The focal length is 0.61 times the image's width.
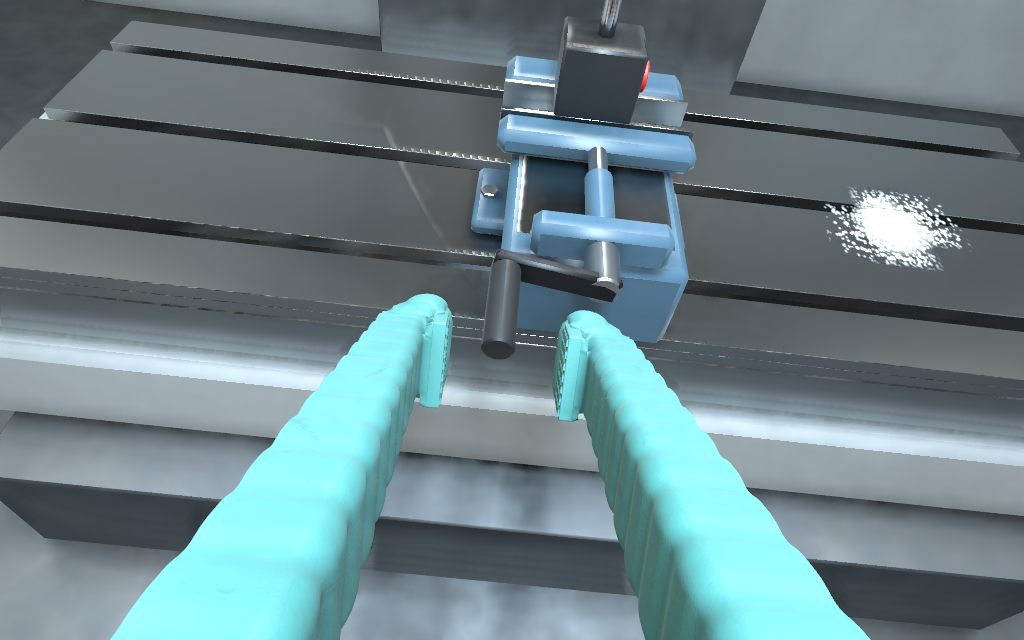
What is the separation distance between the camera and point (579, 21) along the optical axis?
18.46 inches

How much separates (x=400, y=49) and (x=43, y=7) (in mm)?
889

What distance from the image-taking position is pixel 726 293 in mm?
533

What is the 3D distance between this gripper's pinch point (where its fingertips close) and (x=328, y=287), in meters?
0.23

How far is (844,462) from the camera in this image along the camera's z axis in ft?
1.83

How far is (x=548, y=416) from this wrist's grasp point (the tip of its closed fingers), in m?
0.24

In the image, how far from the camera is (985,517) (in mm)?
621

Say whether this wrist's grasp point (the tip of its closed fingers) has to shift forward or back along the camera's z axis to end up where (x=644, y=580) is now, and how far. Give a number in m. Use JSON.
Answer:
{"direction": "back", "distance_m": 0.170}

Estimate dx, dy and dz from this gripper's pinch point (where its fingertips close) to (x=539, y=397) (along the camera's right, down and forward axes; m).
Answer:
(0.027, 0.048, 0.227)

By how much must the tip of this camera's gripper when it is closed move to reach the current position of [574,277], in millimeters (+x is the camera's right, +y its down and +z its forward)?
(41, -41, 68)

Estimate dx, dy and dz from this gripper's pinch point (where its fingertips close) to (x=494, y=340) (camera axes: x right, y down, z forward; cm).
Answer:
(-0.5, -0.6, 2.2)

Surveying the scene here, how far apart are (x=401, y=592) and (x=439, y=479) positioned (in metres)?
0.16

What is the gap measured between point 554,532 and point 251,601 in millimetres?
516

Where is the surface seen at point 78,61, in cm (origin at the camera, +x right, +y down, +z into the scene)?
(-84.3, -50.3, 123.6)

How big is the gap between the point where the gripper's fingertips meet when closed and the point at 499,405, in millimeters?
233

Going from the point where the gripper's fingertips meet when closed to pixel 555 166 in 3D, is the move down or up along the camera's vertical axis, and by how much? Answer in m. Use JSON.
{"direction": "up", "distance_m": 0.132}

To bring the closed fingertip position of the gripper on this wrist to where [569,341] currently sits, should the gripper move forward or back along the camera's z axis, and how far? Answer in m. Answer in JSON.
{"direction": "back", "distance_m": 0.034}

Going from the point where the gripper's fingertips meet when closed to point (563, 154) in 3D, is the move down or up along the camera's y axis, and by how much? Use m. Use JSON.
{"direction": "up", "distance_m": 0.140}

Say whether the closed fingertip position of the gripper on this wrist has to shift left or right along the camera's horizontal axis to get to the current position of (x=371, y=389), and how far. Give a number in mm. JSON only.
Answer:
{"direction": "left", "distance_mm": 35}

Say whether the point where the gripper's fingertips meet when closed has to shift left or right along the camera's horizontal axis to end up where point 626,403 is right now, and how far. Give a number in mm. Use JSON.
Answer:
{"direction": "right", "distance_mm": 39}
